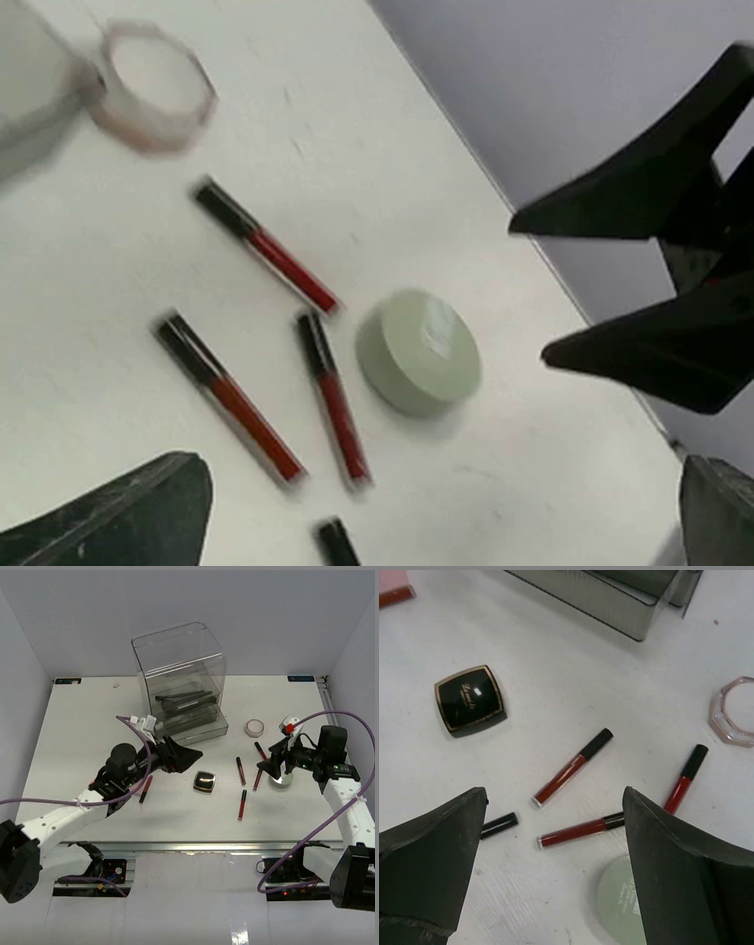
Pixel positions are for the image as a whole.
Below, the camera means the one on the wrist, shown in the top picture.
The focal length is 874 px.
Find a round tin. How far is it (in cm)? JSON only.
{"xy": [420, 352], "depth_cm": 50.4}
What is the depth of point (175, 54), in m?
0.475
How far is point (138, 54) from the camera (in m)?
0.456
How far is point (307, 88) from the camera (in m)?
0.595
